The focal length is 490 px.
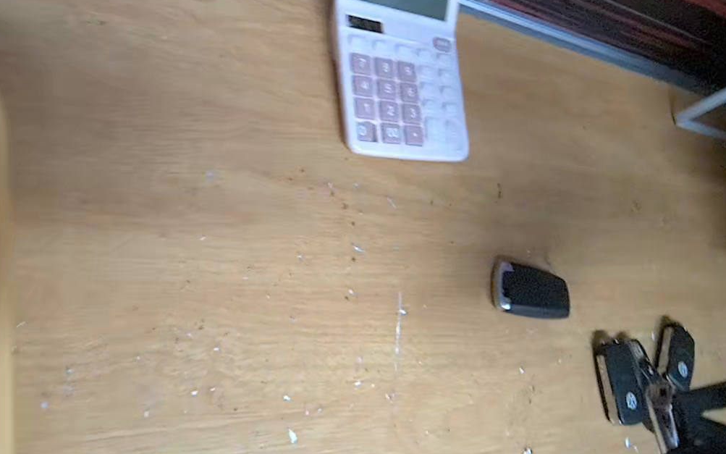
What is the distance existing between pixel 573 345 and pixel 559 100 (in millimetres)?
257

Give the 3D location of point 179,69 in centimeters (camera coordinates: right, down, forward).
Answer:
(-12.8, -10.2, 33.2)

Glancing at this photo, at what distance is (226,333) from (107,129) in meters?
0.139

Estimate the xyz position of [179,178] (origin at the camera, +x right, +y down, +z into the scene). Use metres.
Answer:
(-0.118, -0.029, 0.307)

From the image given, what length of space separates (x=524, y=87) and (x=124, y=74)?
15.46 inches

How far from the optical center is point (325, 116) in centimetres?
38.2

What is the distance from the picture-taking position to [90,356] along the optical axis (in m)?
0.252

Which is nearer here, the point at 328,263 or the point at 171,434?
the point at 171,434

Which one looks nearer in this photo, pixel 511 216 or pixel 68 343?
pixel 68 343

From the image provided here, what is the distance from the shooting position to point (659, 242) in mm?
569

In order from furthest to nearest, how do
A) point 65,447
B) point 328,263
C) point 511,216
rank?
point 511,216 > point 328,263 > point 65,447

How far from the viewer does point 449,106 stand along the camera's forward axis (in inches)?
16.84

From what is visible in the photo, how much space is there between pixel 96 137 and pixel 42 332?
0.112 metres

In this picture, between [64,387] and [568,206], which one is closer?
[64,387]

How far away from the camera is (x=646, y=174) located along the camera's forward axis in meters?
0.597

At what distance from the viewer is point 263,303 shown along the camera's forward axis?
310 mm

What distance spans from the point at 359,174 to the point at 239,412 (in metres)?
0.186

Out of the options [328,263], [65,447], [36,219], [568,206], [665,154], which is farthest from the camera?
[665,154]

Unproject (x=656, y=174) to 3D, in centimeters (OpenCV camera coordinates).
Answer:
(35.1, -5.8, 61.0)

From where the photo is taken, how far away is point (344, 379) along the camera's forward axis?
32.3cm

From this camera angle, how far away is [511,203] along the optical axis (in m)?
0.459

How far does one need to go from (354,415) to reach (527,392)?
0.526 ft

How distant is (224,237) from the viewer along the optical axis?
1.018 feet
